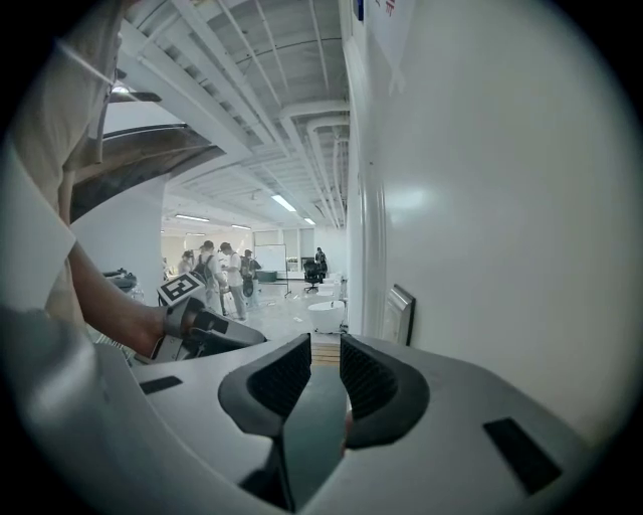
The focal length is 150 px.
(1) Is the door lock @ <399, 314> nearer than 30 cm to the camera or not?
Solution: Yep.
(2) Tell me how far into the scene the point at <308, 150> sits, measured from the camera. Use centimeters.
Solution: Somewhere near 135.7 cm.
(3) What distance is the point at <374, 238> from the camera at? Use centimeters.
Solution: The camera is 31.2 cm from the point at <374, 238>.
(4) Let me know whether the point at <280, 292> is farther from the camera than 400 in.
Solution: Nope.
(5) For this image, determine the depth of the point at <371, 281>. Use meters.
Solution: About 0.329 m.
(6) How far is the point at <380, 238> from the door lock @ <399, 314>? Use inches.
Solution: Straight line: 6.4 in.
